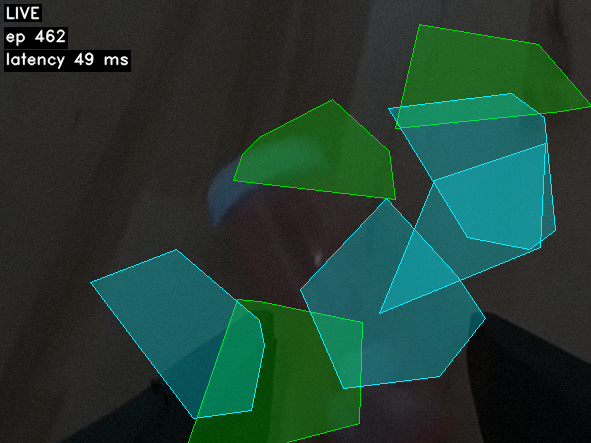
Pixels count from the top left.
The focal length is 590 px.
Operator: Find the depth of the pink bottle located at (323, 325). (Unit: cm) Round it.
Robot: 13
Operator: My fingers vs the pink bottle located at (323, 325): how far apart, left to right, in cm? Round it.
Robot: 1 left
